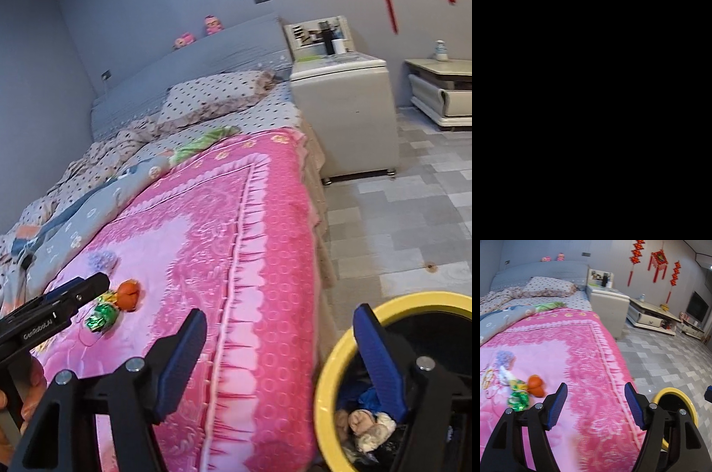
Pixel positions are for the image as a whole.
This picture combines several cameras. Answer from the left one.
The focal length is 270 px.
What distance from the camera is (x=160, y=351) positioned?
8.9 centimetres

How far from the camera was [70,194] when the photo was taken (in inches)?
54.22

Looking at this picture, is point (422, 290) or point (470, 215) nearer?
point (422, 290)

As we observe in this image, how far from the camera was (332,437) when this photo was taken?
198 mm

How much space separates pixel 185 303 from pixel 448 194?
1.22 meters

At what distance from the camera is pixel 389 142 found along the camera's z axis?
3.474 ft

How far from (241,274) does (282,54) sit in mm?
1814

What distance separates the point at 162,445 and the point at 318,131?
1248 millimetres

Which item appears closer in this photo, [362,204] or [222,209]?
[222,209]

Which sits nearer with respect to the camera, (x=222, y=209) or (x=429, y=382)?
(x=429, y=382)

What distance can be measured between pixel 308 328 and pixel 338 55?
1.60 m

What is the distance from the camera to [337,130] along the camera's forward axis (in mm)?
1096

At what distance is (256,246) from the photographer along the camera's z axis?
401mm

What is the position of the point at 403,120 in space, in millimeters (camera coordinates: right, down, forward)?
(1248, -928, 1603)

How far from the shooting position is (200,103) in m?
1.56

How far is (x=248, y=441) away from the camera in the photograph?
7.67 inches

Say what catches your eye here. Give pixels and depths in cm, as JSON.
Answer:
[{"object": "yellow-rimmed bin", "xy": [426, 302], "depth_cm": 26.0}, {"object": "peel", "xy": [129, 293], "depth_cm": 42.9}]

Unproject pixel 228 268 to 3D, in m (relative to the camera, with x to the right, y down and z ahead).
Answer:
(-0.010, 0.047, 0.383)
